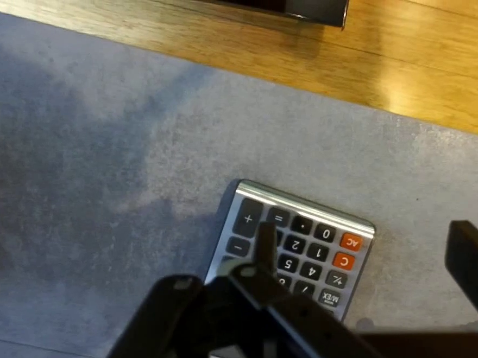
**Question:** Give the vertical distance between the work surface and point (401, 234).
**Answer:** around 0mm

